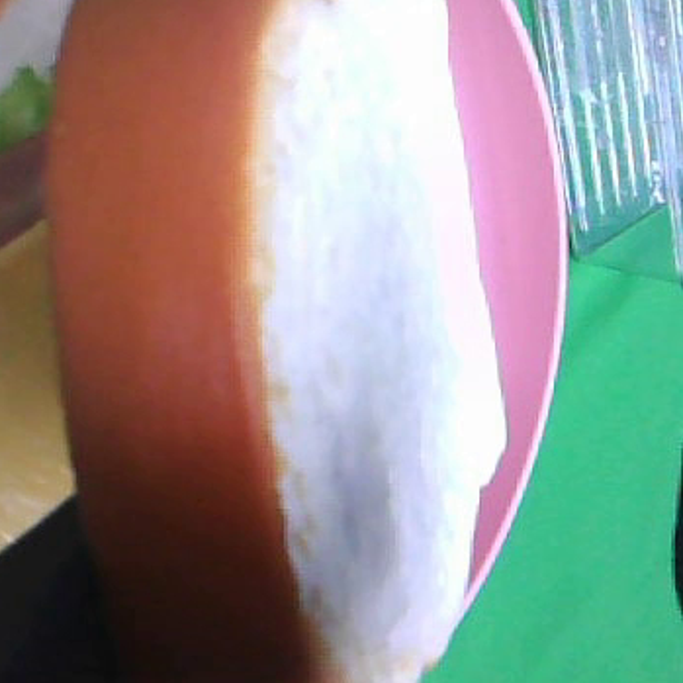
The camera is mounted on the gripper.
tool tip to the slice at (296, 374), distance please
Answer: ~4.8 centimetres
